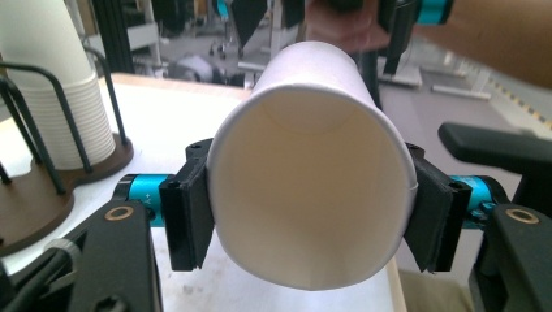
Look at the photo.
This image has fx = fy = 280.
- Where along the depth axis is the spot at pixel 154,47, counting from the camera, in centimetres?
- 262 cm.
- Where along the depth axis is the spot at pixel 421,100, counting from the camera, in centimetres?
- 259 cm.
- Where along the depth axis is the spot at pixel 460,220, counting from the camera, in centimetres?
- 7 cm.
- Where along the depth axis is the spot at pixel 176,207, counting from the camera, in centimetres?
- 7 cm.
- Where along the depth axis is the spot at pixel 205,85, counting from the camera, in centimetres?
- 60 cm.
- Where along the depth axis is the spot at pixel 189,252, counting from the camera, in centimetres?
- 8 cm.
